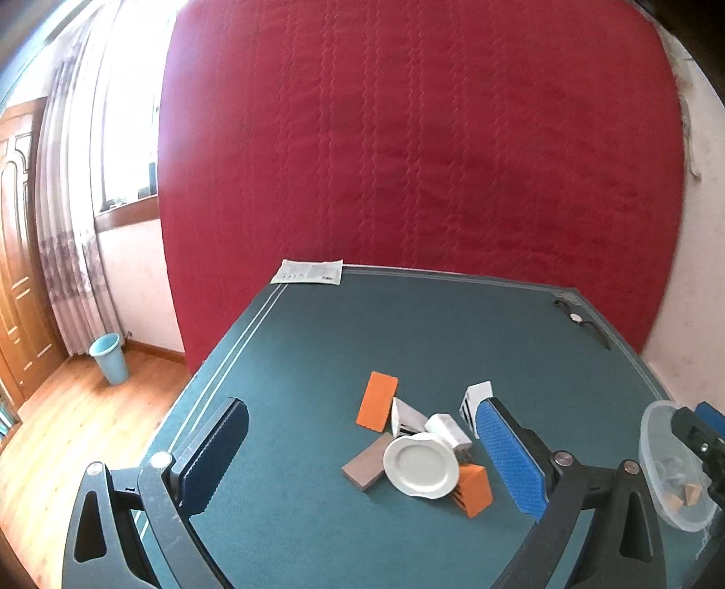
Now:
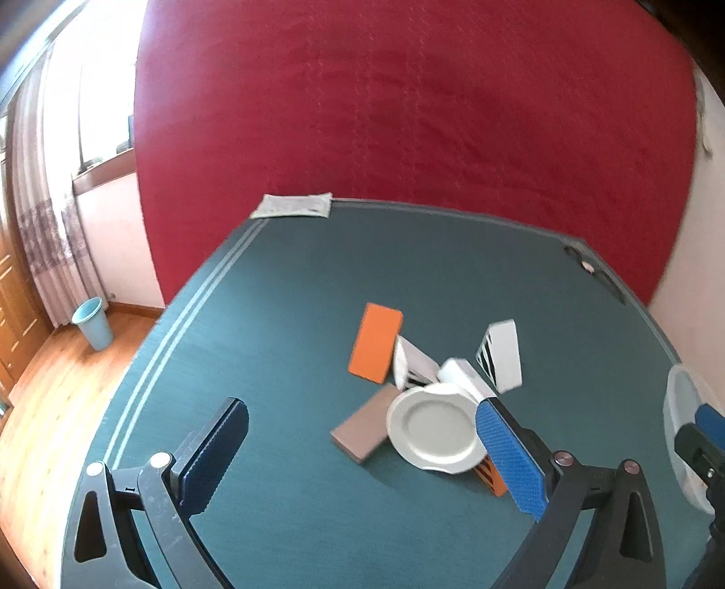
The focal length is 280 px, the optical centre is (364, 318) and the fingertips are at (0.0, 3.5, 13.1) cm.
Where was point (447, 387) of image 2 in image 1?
[430, 436]
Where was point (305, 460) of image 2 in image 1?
[319, 487]
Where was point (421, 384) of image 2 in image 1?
[410, 433]
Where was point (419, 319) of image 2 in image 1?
[414, 380]
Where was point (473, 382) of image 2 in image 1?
[451, 432]
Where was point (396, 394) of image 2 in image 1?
[392, 440]
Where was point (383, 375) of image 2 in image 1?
[382, 426]
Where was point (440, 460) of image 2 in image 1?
[423, 489]
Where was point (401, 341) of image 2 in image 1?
[396, 401]
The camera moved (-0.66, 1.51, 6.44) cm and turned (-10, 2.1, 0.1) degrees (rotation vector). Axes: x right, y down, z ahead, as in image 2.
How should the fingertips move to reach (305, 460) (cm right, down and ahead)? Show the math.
Same point in image 1: (319, 487)
Lens distortion: too large to triangulate
Depth ≈ 16.8 cm
Right of the camera ≈ -4.0 cm
Down from the camera ≈ 9.5 cm
From the fingertips = (right, down, depth) − fingertips = (-4.0, 9.5, 16.8) − (0.0, 3.5, 13.1) = (-4.0, 6.0, 3.7) cm
Between the fingers? no
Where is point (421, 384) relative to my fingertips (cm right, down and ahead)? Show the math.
Same point in image 1: (410, 433)
Lens distortion: too large to triangulate
Depth ≈ 19.9 cm
Right of the camera ≈ 4.1 cm
Down from the camera ≈ 4.9 cm
From the fingertips = (right, down, depth) − fingertips = (4.1, 4.9, 19.9) − (0.0, 3.5, 13.1) = (4.1, 1.4, 6.8) cm
Between the fingers? no
